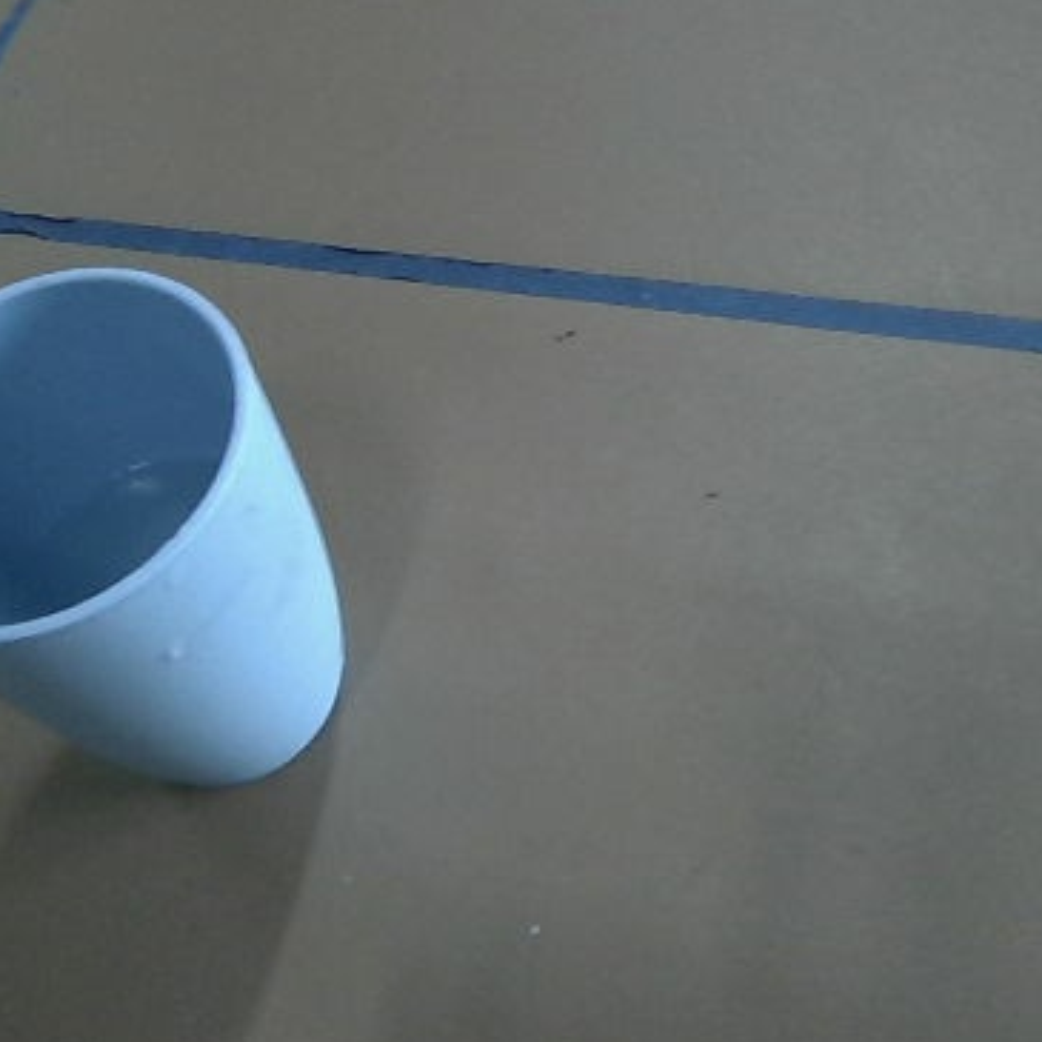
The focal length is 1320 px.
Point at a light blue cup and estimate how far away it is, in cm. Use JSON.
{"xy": [67, 503], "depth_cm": 29.3}
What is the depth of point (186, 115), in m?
0.440
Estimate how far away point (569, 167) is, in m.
0.395
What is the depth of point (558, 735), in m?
0.299
